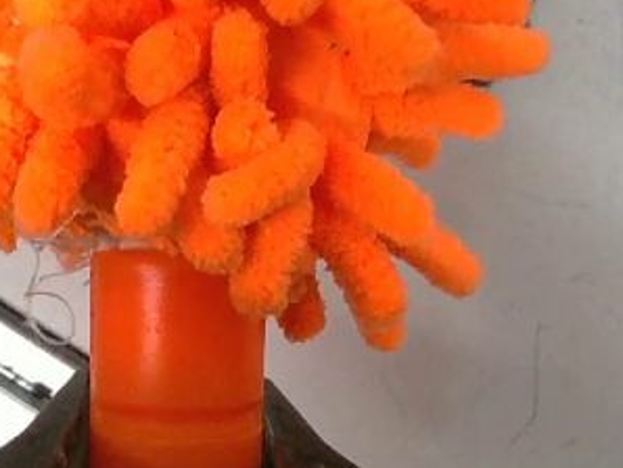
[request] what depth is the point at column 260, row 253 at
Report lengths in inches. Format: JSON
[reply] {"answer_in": 3.9}
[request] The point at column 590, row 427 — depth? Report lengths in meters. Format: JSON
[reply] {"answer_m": 0.253}
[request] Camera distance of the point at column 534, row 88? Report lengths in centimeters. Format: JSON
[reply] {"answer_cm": 26.4}
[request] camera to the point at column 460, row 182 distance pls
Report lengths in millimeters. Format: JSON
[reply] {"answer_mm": 260}
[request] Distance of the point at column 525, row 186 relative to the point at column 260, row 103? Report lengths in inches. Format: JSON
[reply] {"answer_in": 7.1}
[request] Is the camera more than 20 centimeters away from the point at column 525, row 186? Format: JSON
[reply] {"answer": true}
